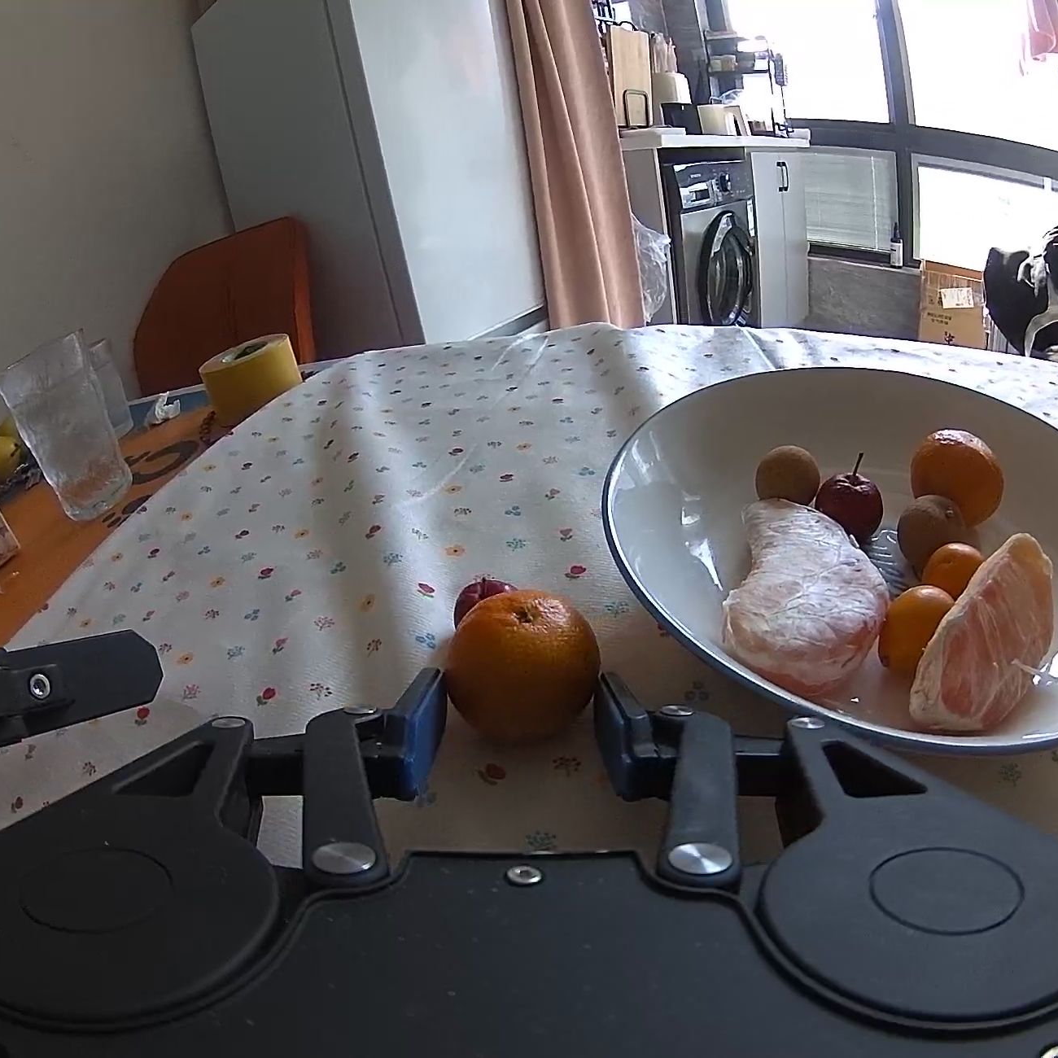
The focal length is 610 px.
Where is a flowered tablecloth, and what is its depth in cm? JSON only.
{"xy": [360, 487], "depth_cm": 28.1}
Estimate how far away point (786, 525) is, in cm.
18.9
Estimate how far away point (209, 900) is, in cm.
4.5
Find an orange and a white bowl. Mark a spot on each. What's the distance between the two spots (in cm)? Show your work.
Orange: at (523, 664), depth ~ 12.6 cm
White bowl: at (676, 456), depth ~ 22.2 cm
Offset in the image plane ~ 8.1 cm
Depth offset = 22.2 - 12.6 = 9.6 cm
Straight-line distance = sqrt(offset in the image plane**2 + depth offset**2) = sqrt(8.1**2 + 9.6**2) = 12.6 cm
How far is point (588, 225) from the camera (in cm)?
105.3
